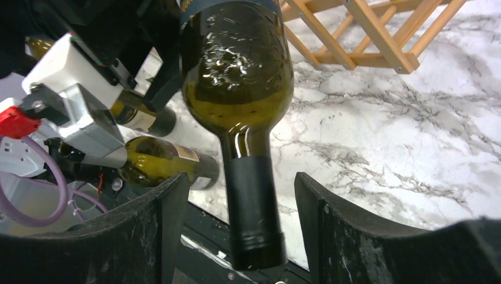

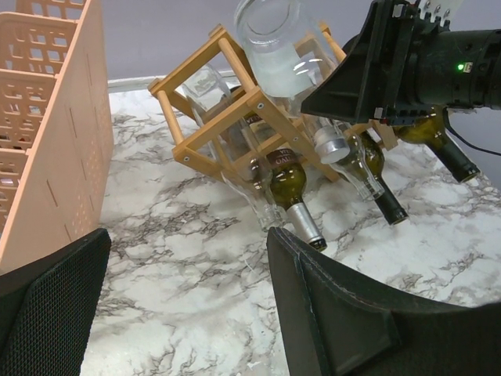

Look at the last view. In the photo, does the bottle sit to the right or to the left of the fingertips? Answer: right
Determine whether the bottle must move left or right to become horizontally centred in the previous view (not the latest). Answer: right
